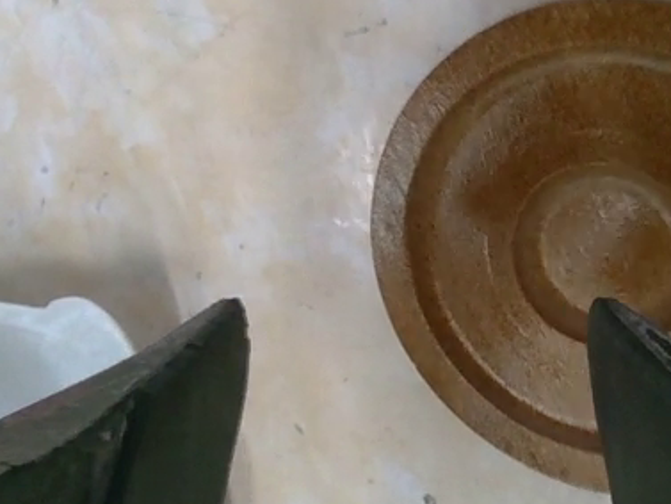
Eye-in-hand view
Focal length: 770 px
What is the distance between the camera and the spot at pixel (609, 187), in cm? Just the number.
16
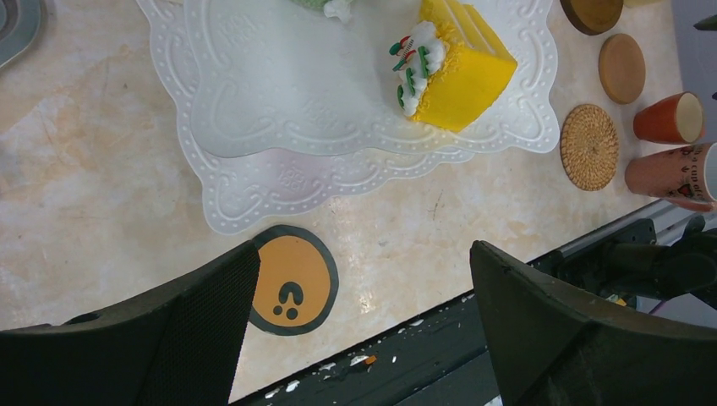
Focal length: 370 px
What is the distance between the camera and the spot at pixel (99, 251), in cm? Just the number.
24
